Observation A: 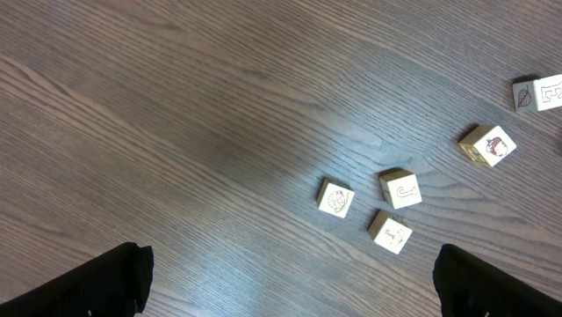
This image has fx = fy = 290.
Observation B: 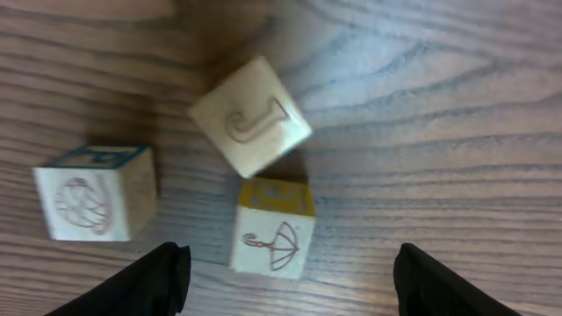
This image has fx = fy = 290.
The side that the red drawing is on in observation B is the left.
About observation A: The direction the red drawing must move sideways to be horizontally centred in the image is left.
